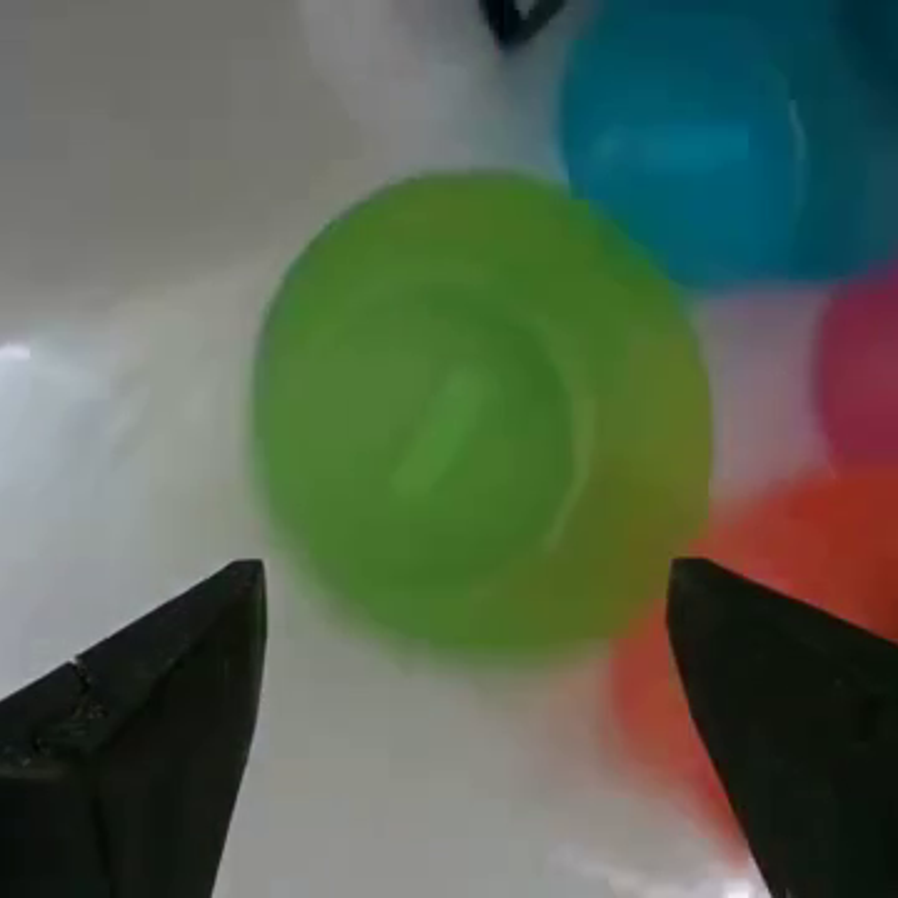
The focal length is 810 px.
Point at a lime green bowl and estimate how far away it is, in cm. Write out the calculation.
Pixel: (482, 410)
Endpoints: (481, 173), (481, 657)
Apparent size = 657 - 173 = 484 px
Physical size: about 14.5 cm
Distance from the camera = focal length * physical size / apparent size = 810 * 14.5 / 484 = 24.3 cm
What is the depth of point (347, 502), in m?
0.227
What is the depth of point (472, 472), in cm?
23.9
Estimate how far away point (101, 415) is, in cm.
20.6
